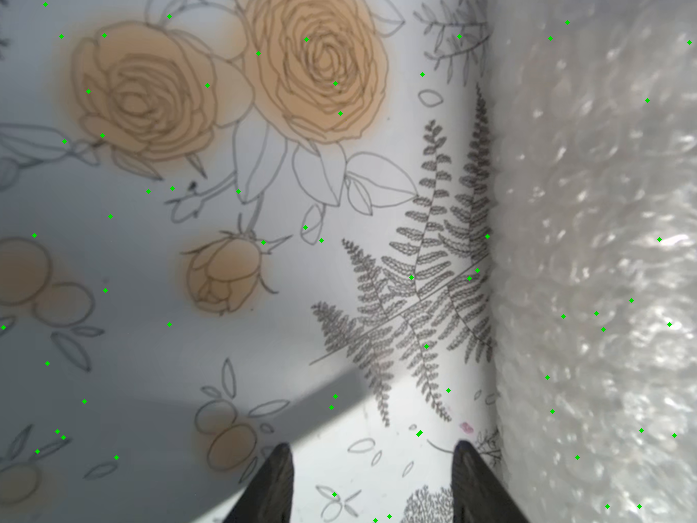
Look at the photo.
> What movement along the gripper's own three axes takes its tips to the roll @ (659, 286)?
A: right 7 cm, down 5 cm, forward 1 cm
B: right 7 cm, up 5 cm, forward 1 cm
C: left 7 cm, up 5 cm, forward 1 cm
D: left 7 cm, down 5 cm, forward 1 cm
B: right 7 cm, up 5 cm, forward 1 cm
